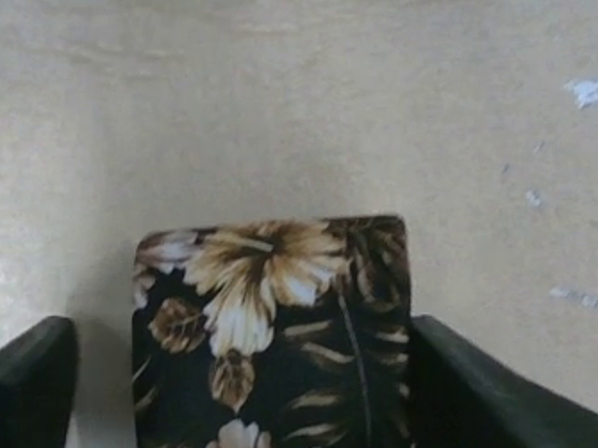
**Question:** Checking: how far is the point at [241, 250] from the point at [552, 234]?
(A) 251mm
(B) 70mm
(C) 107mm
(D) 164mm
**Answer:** (B)

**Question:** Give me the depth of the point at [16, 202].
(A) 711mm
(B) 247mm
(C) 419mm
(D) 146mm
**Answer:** (D)

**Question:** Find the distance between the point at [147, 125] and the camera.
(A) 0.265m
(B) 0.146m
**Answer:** (B)

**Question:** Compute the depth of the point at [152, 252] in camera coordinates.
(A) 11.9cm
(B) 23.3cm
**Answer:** (A)

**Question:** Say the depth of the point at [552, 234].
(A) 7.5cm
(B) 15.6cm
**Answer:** (B)

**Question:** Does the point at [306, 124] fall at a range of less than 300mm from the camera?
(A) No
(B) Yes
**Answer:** (B)

